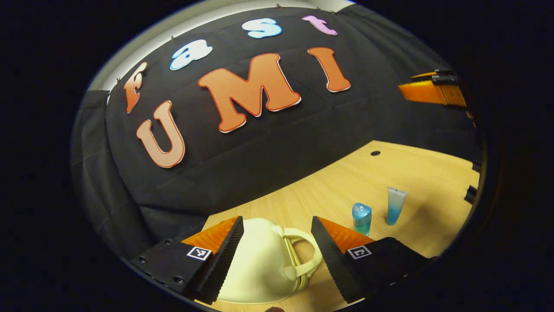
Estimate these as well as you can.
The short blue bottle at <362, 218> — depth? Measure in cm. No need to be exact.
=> 20 cm
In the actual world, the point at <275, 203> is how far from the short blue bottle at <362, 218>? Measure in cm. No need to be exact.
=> 40 cm
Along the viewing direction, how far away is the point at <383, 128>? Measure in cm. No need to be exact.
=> 71 cm
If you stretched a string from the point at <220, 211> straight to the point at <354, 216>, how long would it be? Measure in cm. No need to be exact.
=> 72 cm
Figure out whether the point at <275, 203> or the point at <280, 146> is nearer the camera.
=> The point at <275, 203>
